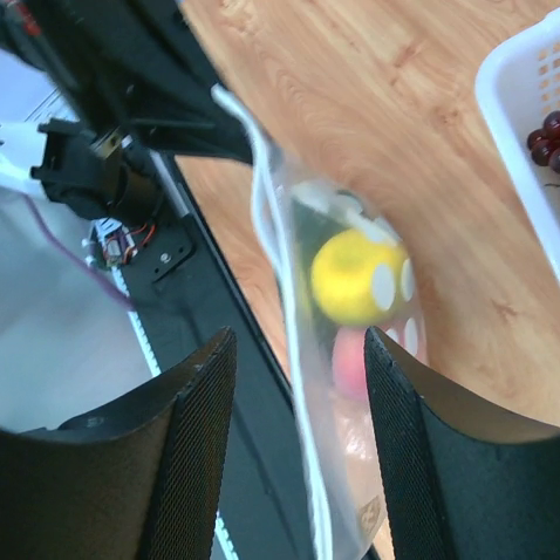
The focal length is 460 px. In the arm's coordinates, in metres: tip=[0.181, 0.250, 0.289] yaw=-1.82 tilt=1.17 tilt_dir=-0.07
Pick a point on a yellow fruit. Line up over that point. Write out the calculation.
Yellow fruit: at (357, 273)
Spot straight below the gripper: (429, 376)
Offset right in the picture ≈ -0.020 m
Offset up in the picture ≈ 0.060 m
Picture right, in the arm's axes = (cos(yaw), sin(yaw)) = (cos(-1.82), sin(-1.82)) = (-0.247, -0.969)
Picture up, in the arm's axes = (-sin(yaw), cos(yaw)) = (0.969, -0.247)
Move = offset right * picture right + offset up * picture up = -0.020 * (-0.247, -0.969) + 0.060 * (0.969, -0.247) = (0.063, 0.005) m
Target = tip + move = (0.181, 0.250) + (0.063, 0.005) = (0.244, 0.255) m
Distance to move = sqrt(0.063^2 + 0.005^2) = 0.063 m
Lined up to begin with (within 0.02 m)? 0.063 >= 0.02, so no
